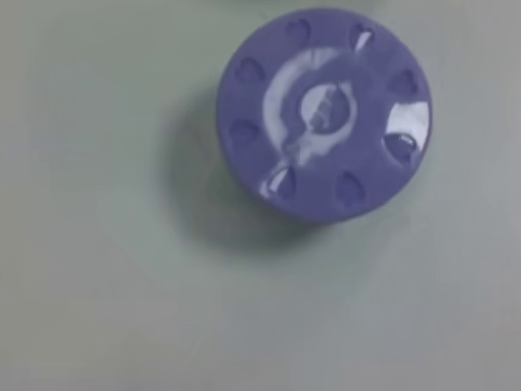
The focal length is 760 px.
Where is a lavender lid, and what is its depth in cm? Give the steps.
Location: (325, 109)
Opposite edges: (225, 69), (422, 158)
Apparent size = √((422 - 225)² + (158 - 69)²) = 216 px
Physical size ≈ 7.5 cm
Depth = focal length · physical size / apparent size = 760 · 7.5 / 216 = 26.4 cm
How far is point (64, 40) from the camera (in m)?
0.331
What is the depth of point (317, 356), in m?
0.285
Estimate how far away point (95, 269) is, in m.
0.297
